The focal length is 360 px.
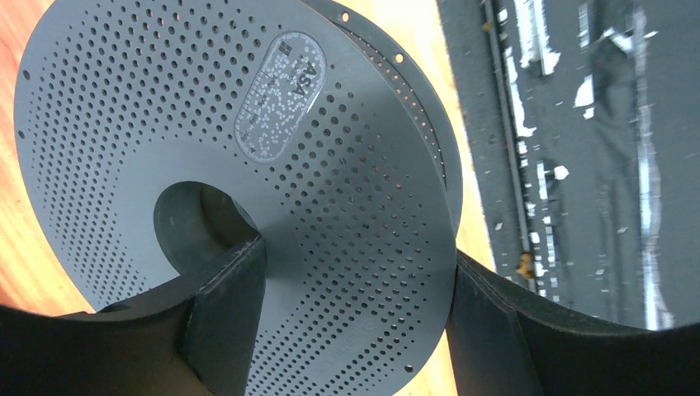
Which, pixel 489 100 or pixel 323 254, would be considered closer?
pixel 323 254

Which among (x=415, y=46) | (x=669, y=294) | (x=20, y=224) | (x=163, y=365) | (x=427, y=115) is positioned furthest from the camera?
(x=20, y=224)

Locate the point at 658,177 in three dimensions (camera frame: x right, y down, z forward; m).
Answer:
(0.171, -0.013, 0.199)

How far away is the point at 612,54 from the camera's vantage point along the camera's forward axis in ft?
0.598

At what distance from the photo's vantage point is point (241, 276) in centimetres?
11.2

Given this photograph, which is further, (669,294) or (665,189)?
(669,294)

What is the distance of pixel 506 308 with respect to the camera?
0.081 metres

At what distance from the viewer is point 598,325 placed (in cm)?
6.6

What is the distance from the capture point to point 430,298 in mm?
117

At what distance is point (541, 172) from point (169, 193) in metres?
0.194

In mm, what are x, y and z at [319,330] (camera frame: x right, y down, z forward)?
(-14, 49, 134)

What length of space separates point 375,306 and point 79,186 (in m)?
0.129

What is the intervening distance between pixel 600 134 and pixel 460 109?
0.079 metres

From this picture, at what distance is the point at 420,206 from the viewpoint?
0.352ft

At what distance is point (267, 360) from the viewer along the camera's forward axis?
0.147 meters

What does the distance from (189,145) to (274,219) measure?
0.038 m

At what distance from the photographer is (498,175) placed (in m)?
0.213
